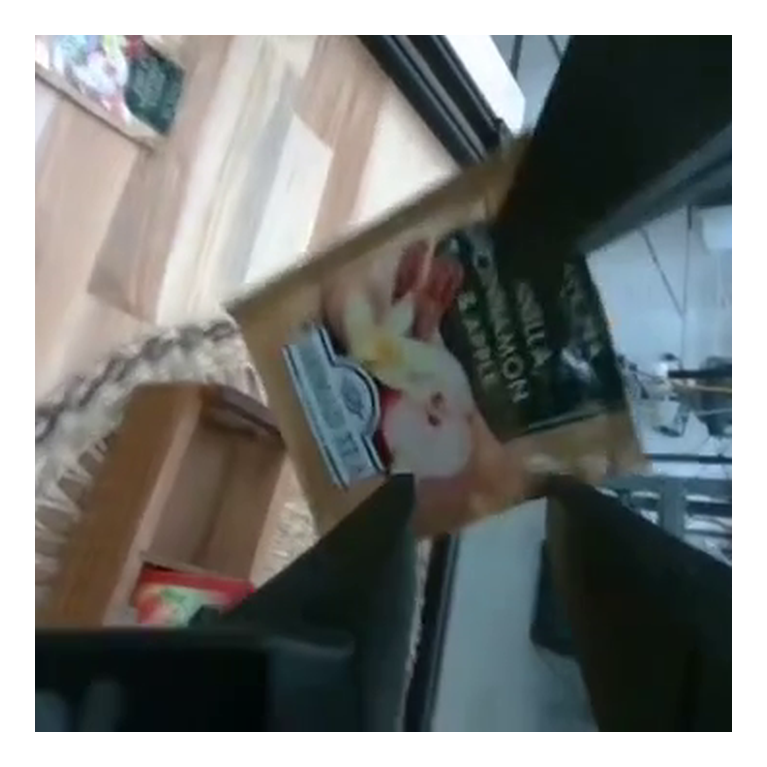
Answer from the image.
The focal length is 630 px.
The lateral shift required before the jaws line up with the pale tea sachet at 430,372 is 0.9 centimetres left.
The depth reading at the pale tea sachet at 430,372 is 12.0 centimetres.
